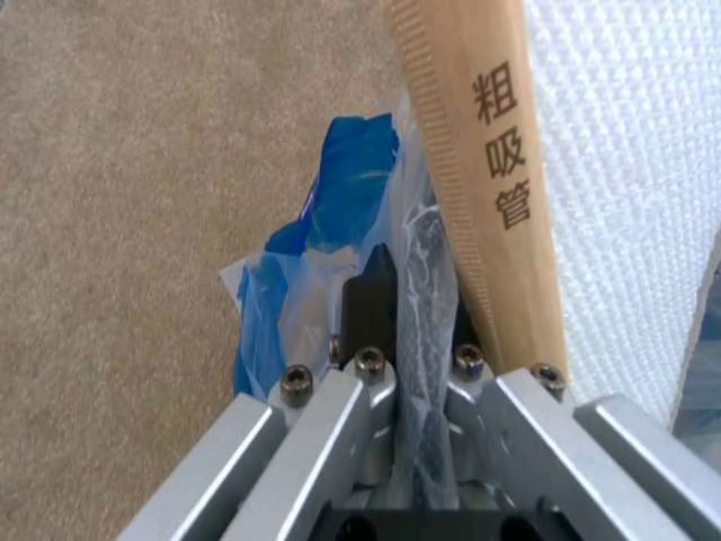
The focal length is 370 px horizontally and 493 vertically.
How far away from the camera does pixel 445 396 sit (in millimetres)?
98

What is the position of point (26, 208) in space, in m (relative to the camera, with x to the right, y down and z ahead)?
(-0.340, -0.050, 0.369)

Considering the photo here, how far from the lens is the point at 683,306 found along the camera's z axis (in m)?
0.14

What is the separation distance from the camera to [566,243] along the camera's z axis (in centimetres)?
11.3

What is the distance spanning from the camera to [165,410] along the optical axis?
1.104 ft

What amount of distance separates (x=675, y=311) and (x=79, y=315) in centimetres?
44.1

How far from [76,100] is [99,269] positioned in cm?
17.3

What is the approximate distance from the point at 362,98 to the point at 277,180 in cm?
16.8

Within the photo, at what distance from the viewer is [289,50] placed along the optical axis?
0.52 metres

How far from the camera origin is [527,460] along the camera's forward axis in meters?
0.08

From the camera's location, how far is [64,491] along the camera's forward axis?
0.30 metres

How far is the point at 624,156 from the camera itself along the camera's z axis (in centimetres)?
11.2

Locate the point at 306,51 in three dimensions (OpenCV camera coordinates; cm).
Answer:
(-7.8, -24.3, 53.1)

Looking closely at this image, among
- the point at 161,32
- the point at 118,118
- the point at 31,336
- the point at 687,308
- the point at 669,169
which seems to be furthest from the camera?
the point at 161,32

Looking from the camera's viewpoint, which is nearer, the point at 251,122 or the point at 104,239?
the point at 104,239

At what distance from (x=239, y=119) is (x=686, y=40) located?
0.44 metres

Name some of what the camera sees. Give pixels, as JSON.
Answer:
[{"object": "crinkly bag", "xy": [353, 195]}]

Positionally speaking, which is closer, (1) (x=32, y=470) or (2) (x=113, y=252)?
(1) (x=32, y=470)
